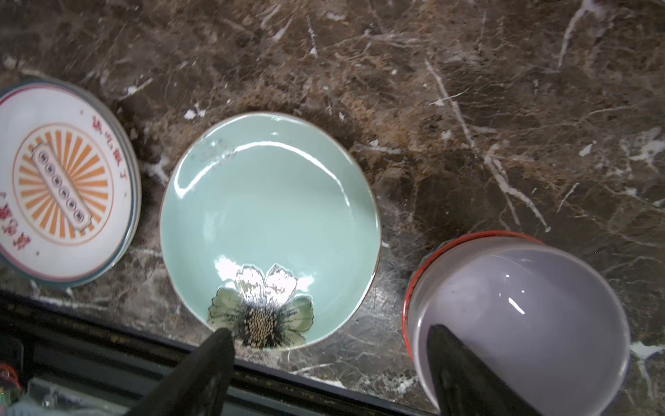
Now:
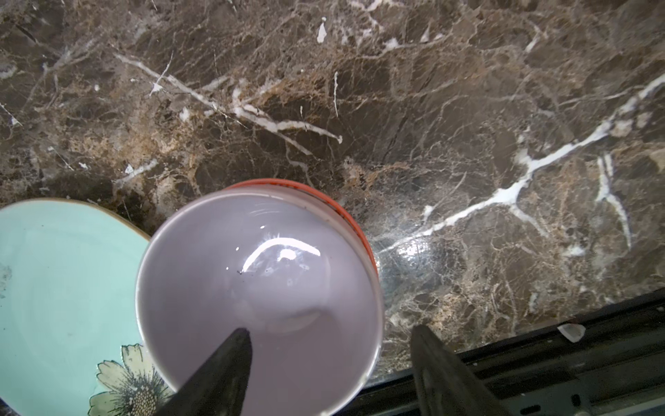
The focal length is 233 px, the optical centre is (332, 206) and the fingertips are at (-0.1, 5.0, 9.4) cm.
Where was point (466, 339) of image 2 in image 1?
out of view
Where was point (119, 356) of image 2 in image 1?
[267, 271]
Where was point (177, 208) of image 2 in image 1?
[390, 194]
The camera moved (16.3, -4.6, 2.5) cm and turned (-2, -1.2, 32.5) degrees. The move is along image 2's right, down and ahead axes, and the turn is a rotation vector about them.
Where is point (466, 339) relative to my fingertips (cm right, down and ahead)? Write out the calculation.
Match in image 1: out of view, so can't triangulate
Depth: about 19.1 cm
Right of the camera: about 11.0 cm
Down from the camera: about 10.3 cm
From the fingertips = (right, down, depth) - fingertips = (11.0, 10.3, 19.1) - (-0.1, 5.0, 9.4) = (11.1, 5.3, 9.7) cm
Is that point where the fingertips would close? no
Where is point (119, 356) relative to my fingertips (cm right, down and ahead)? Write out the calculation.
Match in image 1: (267, 271)
Lens distortion: small
Corrected for the turn = (267, 271) rotated by (2, 1.2, -32.5) degrees = (315, 285)
Shift in x = 315 - 119 = 196 px
Pixels from centre = 315 - 332 = -17 px
Depth = (focal length * move right - pixels from centre * move ahead) / shift = (233 * 16.3 - (-17) * 2.5) / 196 = (3797.9 - (-42.5)) / 196 = 3840.4 / 196 = 19.6 cm
Right of the camera: about -18.0 cm
Down from the camera: about 11.8 cm
From the fingertips = (right, down, depth) - fingertips = (-18.0, 11.8, 19.6) - (-0.1, 5.0, 9.4) = (-17.9, 6.8, 10.2) cm
Is that point where the fingertips would close? no
